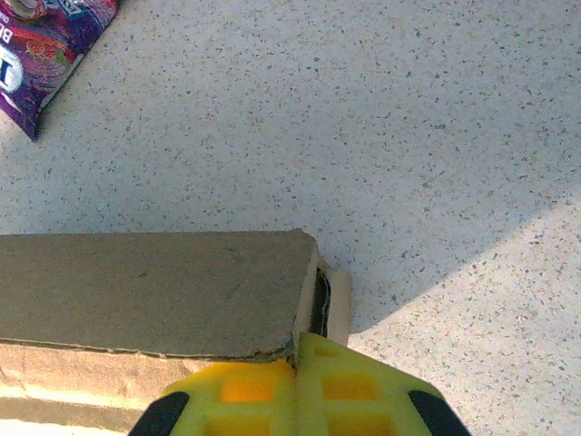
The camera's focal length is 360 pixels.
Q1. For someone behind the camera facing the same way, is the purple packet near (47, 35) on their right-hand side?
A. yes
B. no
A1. B.

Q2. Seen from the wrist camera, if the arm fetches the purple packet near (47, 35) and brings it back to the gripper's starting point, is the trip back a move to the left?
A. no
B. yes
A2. A.

